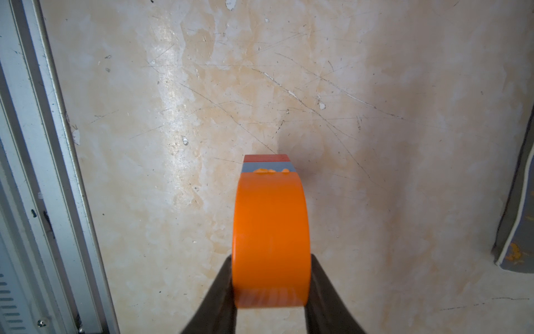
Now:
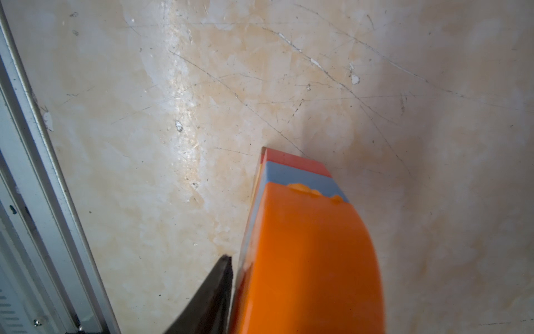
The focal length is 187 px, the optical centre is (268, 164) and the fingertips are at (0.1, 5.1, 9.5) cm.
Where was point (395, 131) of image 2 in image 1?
[355, 144]
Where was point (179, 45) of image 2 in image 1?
[188, 80]
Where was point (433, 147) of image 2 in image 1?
[385, 157]
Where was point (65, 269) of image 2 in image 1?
[73, 268]
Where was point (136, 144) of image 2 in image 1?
[149, 155]
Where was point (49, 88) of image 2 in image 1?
[81, 111]
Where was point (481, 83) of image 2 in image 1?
[414, 109]
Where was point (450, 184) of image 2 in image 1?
[401, 186]
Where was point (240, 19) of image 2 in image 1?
[235, 62]
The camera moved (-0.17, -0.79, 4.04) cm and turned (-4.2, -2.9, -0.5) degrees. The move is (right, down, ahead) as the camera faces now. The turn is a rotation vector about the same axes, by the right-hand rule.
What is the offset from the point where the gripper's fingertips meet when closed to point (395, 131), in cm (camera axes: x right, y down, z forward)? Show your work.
In image 1: (355, 144)
Lens distortion: small
With the camera's turn undone = (355, 144) rotated by (4.2, 2.9, 0.5) degrees = (368, 130)
Parallax in x = 368 − 395 = -27 px
Pixels from centre = 368 − 268 = 100 px
Depth = (focal length × move right − pixels from centre × move ahead) ÷ parallax = (187 × (-0.17) − 100 × 4.04) ÷ (-27) = (-31.79 − 404) ÷ (-27) = -435.79 ÷ (-27) = 16.1 cm
Right of the camera ≈ 10.9 cm
Down from the camera ≈ -2.6 cm
From the fingertips = (right, down, depth) − fingertips = (10.9, -2.6, 16.1) − (0.1, 5.1, 9.5) = (10.8, -7.7, 6.6) cm
If I closed now, would that point be between the fingertips? no
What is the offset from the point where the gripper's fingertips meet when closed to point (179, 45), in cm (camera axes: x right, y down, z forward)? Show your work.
In image 1: (188, 80)
Lens distortion: small
With the camera's turn undone = (188, 80) rotated by (4.2, 2.9, 0.5) degrees = (197, 64)
Parallax in y = 64 − 45 = 19 px
Pixels from centre = 64 − 164 = -100 px
Depth = (focal length × move down − pixels from centre × move ahead) ÷ parallax = (187 × (-0.79) − (-100) × 4.04) ÷ 19 = (-147.73 − (-404)) ÷ 19 = 256.27 ÷ 19 = 13.5 cm
Right of the camera ≈ -6.5 cm
Down from the camera ≈ -8.0 cm
From the fingertips = (right, down, depth) − fingertips = (-6.5, -8.0, 13.5) − (0.1, 5.1, 9.5) = (-6.6, -13.1, 4.0) cm
If I closed now, would that point be between the fingertips? no
